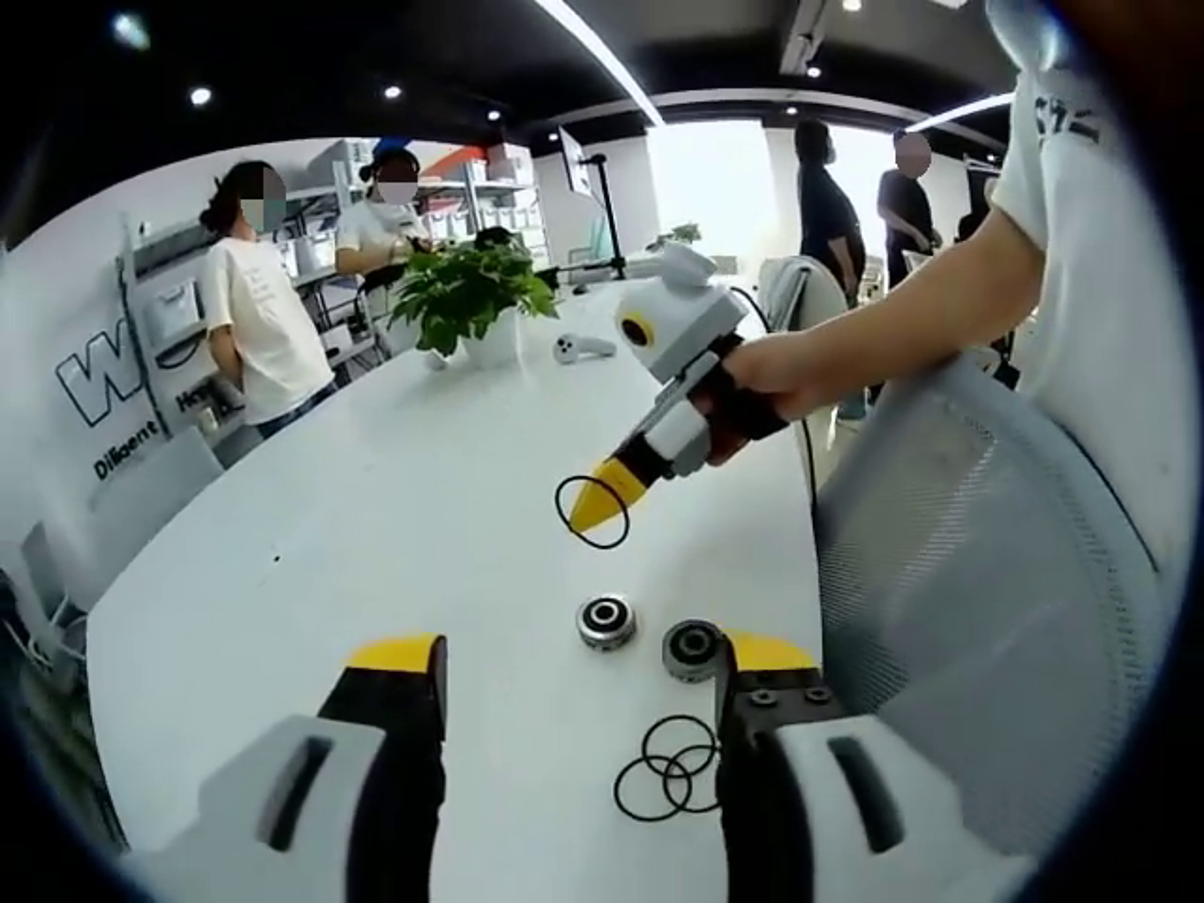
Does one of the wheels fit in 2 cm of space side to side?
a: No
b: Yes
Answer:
a
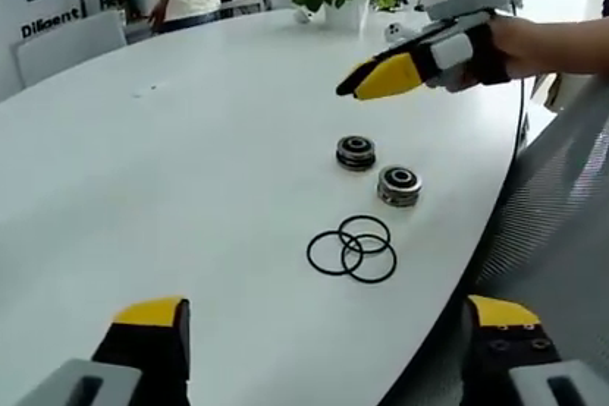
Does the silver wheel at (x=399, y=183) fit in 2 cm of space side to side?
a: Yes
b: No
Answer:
b
